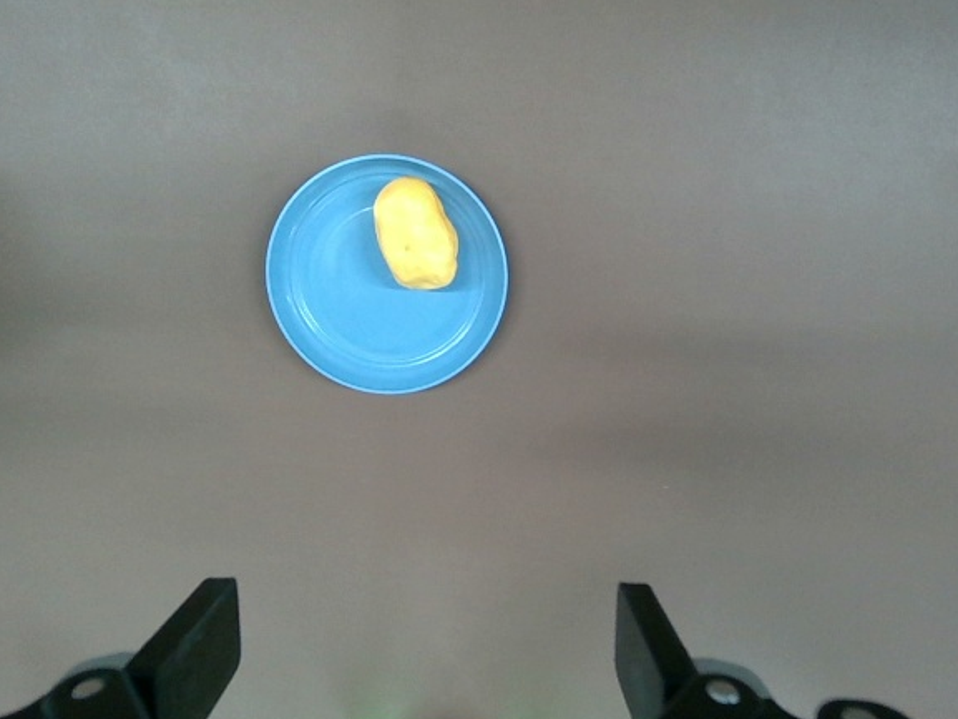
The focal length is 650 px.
Suppose the right arm holds the plate @ (356, 317) and the left arm holds the potato, each across its width. Which arm has its fingers farther apart, right arm or left arm?
right arm
Which item needs only a narrow doorway for the arm to carry it through, the potato or the plate @ (356, 317)?
the potato
